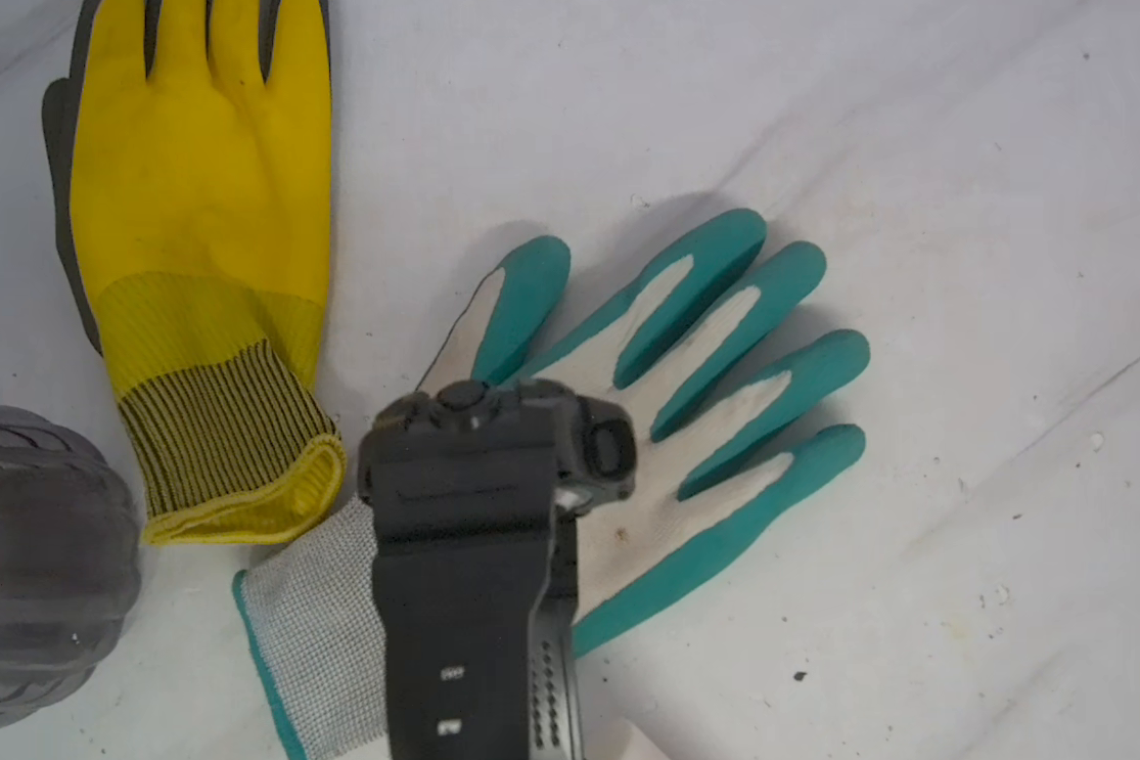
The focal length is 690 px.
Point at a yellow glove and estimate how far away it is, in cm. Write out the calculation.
Location: (190, 106)
Opposite edges: (58, 233), (329, 222)
Size in the image = sqrt((329 - 58)^2 + (233 - 222)^2) = 271 px
Physical size ≈ 9.3 cm
Distance from the camera = focal length * physical size / size in the image = 690 * 9.3 / 271 = 23.7 cm
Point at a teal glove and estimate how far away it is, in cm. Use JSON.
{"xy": [653, 349], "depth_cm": 22.0}
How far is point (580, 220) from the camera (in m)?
0.250
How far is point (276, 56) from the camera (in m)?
0.257
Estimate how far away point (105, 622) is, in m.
0.246
